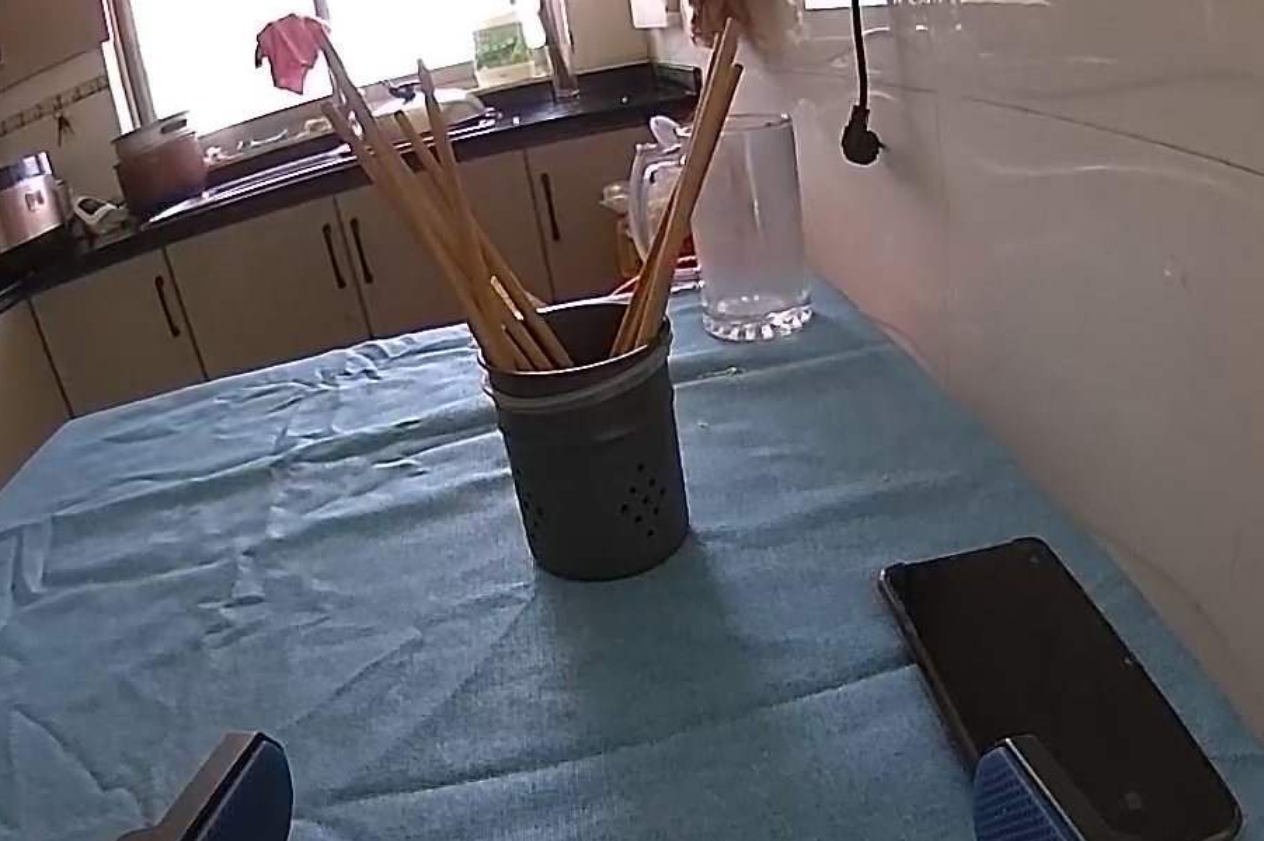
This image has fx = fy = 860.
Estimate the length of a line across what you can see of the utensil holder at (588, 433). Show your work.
Actual span ≈ 12.4 cm
Edge pixels: (573, 305), (601, 580)
Apparent span = sqrt((601 - 573)^2 + (580 - 305)^2) = 276 px
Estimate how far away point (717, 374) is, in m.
0.536
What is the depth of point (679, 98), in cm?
144.7
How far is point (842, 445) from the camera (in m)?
0.443
